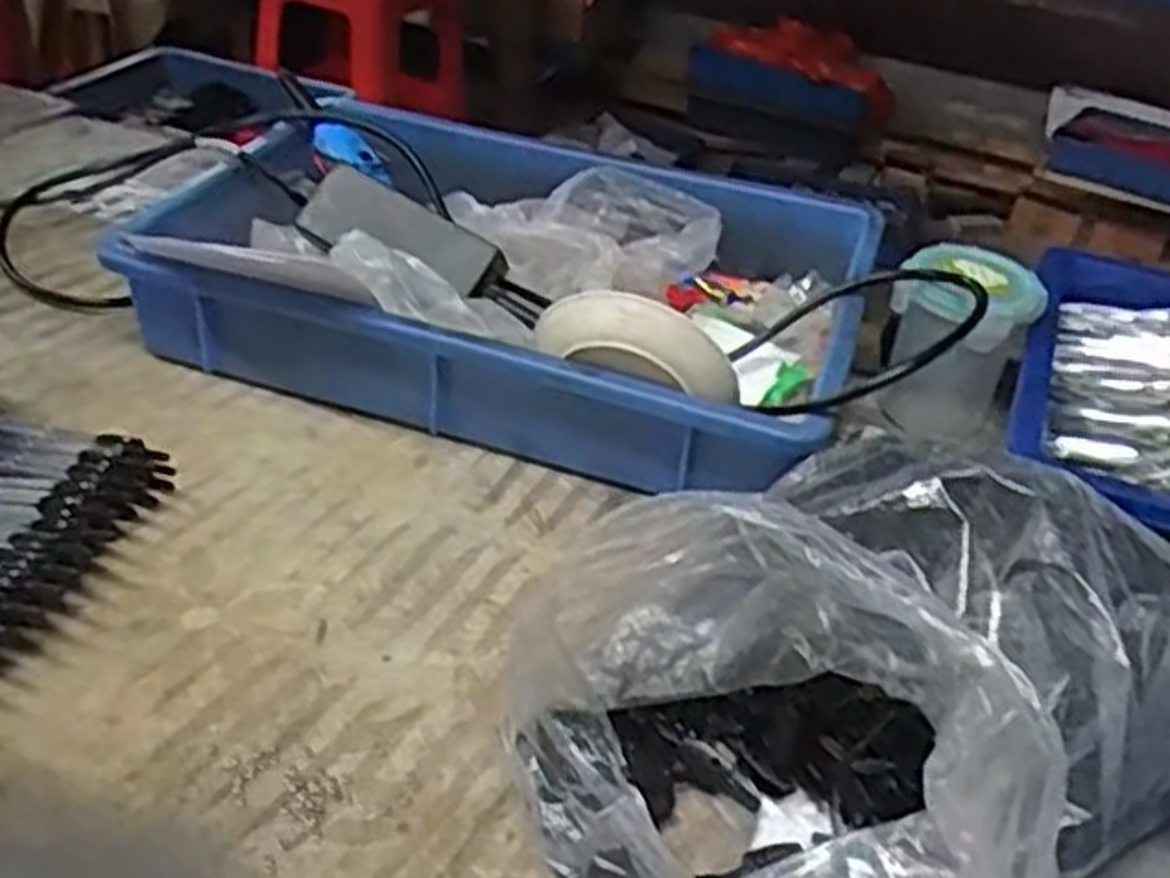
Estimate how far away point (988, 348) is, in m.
0.692
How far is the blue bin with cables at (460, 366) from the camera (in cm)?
72.4
